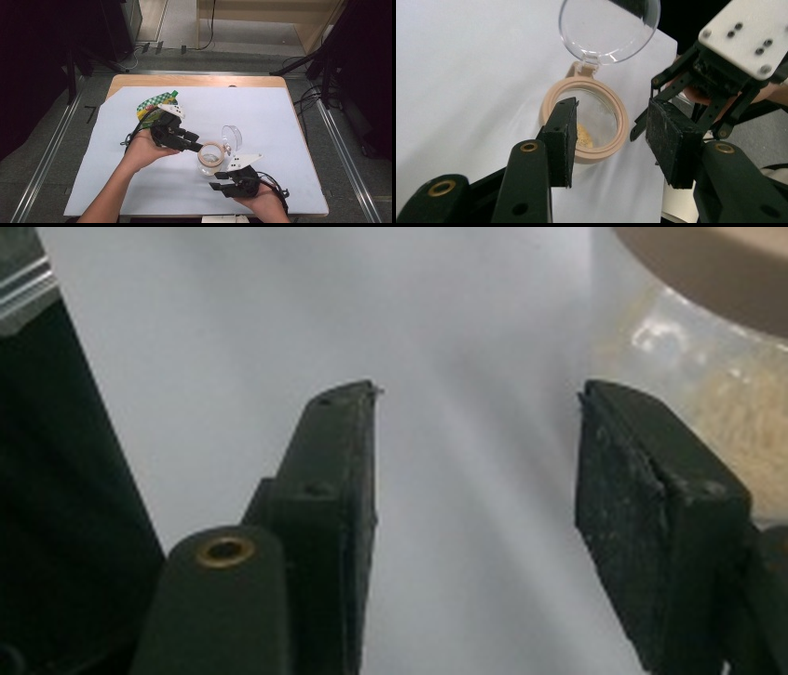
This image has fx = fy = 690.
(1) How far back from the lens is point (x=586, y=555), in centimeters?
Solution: approx. 16.1 cm
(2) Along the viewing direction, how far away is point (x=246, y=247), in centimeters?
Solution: approx. 23.0 cm
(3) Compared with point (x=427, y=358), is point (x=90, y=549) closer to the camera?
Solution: nope
